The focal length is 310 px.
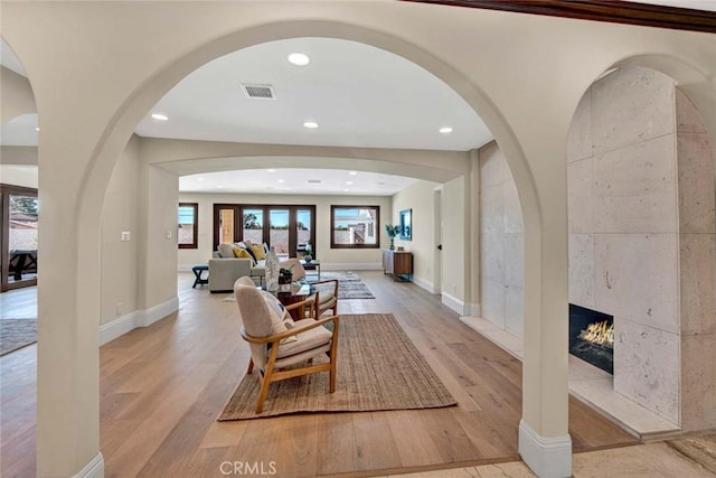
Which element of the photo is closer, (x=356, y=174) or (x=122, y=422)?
(x=122, y=422)

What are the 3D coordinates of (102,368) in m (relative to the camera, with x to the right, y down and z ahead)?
(-2.37, 1.20, 2.90)

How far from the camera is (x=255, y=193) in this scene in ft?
32.5

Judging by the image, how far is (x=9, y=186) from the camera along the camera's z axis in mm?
6039

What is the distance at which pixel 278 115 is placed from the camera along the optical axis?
11.0ft

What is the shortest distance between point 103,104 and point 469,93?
179cm

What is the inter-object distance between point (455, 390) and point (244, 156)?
379 cm

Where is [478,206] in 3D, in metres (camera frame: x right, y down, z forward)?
(1.81, -0.49, 4.71)

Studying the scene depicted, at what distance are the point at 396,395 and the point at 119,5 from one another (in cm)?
287

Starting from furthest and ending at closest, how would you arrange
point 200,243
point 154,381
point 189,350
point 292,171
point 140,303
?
point 200,243
point 292,171
point 140,303
point 189,350
point 154,381

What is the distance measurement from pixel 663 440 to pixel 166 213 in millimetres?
5756

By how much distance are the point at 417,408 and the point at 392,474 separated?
66 centimetres

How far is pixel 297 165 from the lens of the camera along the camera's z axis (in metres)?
4.89

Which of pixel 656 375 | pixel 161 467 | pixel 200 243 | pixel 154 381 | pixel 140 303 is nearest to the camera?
pixel 161 467

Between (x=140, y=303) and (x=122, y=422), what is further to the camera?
(x=140, y=303)

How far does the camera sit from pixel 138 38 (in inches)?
56.5

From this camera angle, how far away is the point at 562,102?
1.67 meters

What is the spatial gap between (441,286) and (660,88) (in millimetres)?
4739

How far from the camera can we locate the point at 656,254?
6.80ft

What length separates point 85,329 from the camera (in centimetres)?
146

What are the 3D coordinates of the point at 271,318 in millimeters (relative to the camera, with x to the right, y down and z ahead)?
(-621, 569, 2238)

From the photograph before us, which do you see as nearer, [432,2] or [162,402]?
[432,2]

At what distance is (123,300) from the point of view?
155 inches
